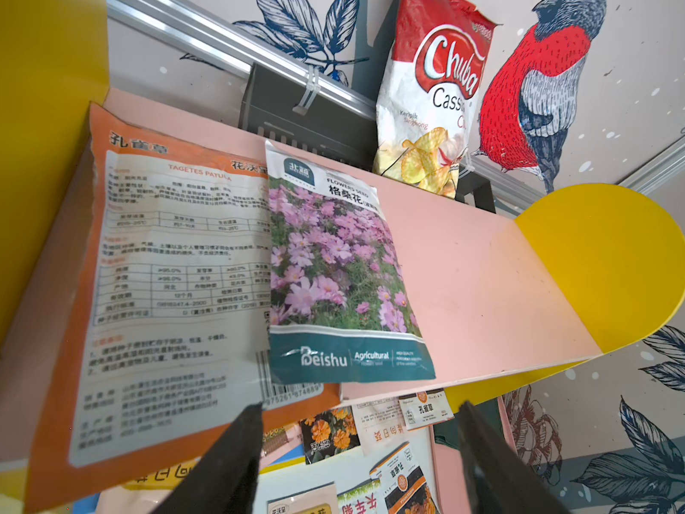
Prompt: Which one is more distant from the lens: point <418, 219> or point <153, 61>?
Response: point <153, 61>

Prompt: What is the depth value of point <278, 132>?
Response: about 35.9 centimeters

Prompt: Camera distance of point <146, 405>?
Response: about 11.0 centimeters

